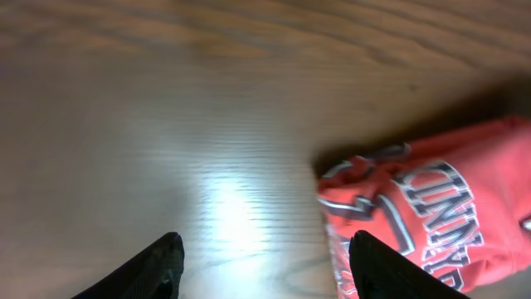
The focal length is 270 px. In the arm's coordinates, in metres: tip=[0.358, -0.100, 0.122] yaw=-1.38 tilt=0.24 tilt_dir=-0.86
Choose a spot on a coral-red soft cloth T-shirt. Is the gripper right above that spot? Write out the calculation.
Coral-red soft cloth T-shirt: pixel (434, 193)
Going straight down, the gripper lands at: (233, 138)
Error right in the picture ≈ 0.133 m
Error up in the picture ≈ -0.027 m
Picture right, in the arm's axes = (cos(yaw), sin(yaw)) = (cos(-1.38), sin(-1.38)) = (0.190, -0.982)
Picture up, in the arm's axes = (-sin(yaw), cos(yaw)) = (0.982, 0.190)
Move = error right × picture right + error up × picture up = 0.133 × (0.190, -0.982) + (-0.027) × (0.982, 0.190) = (-0.001, -0.136) m
Goal = tip + move = (0.358, -0.100) + (-0.001, -0.136) = (0.357, -0.236) m
Distance to move = √((-0.001)² + (-0.136)²) = 0.136 m
Lined up (within 0.02 m)? 0.136 ≥ 0.02, so no
